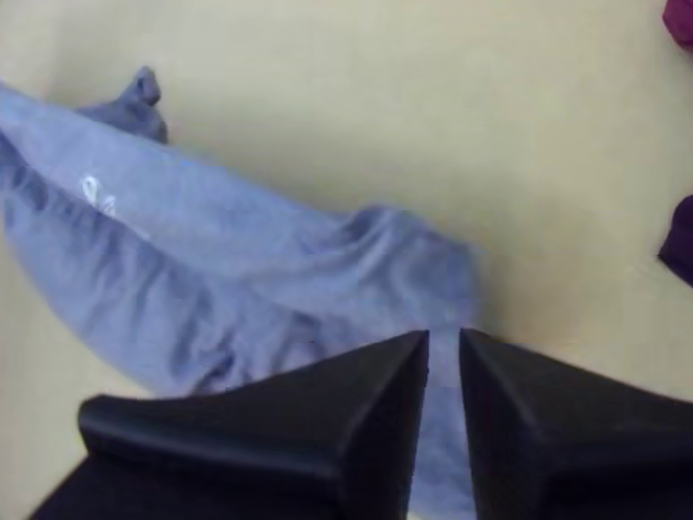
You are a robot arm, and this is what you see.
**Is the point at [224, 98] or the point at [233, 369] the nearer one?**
the point at [233, 369]

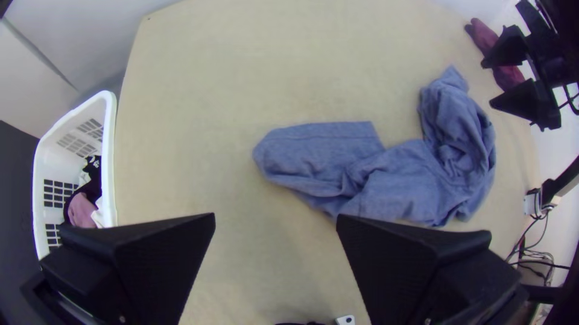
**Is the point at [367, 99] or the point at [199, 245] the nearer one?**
the point at [199, 245]

